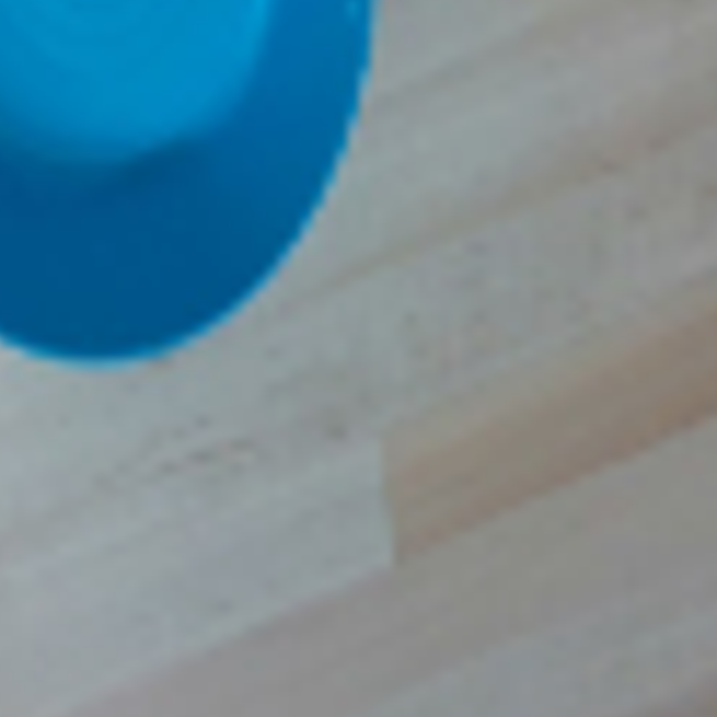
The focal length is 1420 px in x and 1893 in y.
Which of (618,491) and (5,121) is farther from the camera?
(618,491)

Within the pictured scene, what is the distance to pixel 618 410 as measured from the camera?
1.471 ft

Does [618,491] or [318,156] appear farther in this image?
[618,491]

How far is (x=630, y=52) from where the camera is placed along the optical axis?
0.411 metres

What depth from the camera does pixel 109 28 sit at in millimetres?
379

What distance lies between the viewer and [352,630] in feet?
1.480

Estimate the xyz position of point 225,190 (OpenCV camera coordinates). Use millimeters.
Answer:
(-35, -33, 375)

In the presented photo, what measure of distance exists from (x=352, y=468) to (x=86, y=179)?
0.109 m

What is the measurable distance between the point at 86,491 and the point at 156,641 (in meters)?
0.045

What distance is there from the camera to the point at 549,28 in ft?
1.324

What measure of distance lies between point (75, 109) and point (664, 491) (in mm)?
208

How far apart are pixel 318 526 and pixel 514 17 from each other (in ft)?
0.422

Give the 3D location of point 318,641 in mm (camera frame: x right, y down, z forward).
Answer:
(-13, 66, 449)

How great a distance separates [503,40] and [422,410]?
0.287ft

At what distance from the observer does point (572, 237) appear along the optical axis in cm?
42.6

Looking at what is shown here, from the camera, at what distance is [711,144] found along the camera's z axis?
16.76 inches

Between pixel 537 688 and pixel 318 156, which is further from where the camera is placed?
pixel 537 688

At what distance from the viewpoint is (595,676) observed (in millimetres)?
479

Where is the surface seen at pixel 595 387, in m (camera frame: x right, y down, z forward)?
(0.073, 0.007, 0.444)

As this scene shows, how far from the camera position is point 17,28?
372mm

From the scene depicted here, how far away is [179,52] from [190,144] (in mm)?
19
